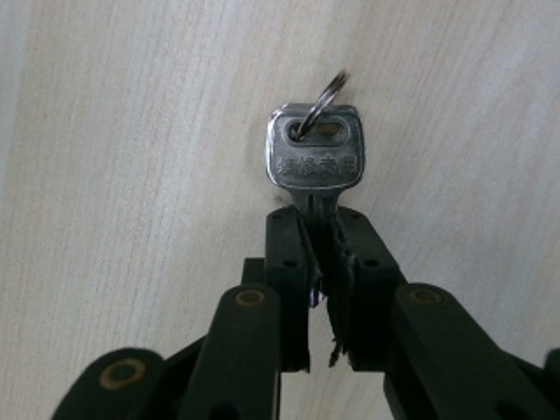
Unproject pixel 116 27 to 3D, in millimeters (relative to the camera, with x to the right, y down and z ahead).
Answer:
(-44, -49, 101)

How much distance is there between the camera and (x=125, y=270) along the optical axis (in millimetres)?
115

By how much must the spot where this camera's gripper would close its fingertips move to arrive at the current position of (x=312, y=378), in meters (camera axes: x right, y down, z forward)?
(0.000, 0.047, 0.008)

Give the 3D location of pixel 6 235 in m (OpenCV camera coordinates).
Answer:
(-0.082, 0.008, 0.113)

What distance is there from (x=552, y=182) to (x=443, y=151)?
33mm

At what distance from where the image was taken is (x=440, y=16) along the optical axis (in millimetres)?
99

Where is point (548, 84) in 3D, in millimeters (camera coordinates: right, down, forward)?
(73, -34, 101)

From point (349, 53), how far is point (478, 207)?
57 mm

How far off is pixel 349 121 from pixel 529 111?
0.050m

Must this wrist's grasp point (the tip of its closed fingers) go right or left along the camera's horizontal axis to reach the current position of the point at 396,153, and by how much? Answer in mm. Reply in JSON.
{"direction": "right", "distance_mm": 22}

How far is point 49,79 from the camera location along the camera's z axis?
104mm

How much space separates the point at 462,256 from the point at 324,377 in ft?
0.187

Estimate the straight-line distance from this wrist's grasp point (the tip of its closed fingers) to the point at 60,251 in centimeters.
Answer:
7.7

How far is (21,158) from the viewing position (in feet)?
0.356

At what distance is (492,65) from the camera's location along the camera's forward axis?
10.1 centimetres

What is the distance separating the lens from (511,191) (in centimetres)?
10.7

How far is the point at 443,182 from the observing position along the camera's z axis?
0.107 m

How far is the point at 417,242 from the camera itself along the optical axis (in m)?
0.111

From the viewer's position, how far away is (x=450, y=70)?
0.333 ft

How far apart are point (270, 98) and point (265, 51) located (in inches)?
0.49

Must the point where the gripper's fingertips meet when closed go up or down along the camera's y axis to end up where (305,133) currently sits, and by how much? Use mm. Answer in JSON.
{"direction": "up", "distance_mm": 28}

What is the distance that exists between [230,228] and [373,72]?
0.194 feet
